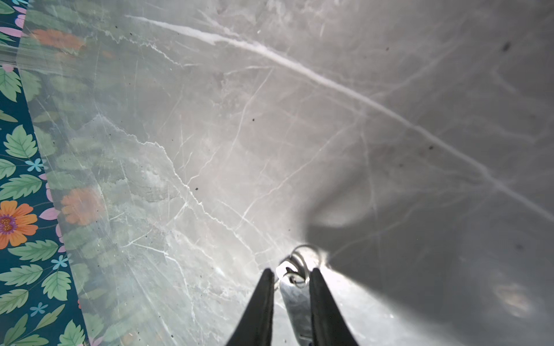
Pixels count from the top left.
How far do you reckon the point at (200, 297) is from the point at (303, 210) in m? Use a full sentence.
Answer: A straight line from the point at (200, 297) to the point at (303, 210) would be 0.145 meters long.
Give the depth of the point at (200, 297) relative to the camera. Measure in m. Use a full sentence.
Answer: The depth of the point at (200, 297) is 0.176 meters.
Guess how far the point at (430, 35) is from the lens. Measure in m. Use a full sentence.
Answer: The camera's distance to the point at (430, 35) comes out to 0.067 meters.
